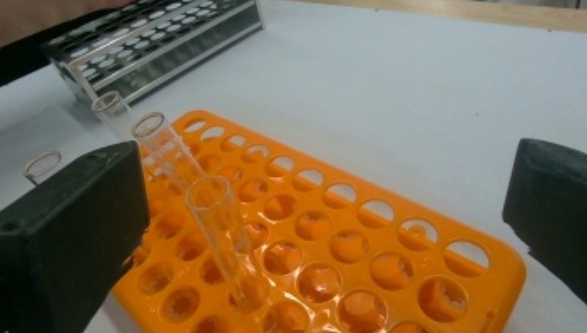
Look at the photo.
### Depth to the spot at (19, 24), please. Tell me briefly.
Roughly 359 mm from the viewpoint.

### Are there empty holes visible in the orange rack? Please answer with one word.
Yes

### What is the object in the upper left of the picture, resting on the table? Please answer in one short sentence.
It is a metallic rack with rows of round holes.

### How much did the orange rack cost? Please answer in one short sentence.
The price of the orange rack cannot be determined from the photo.

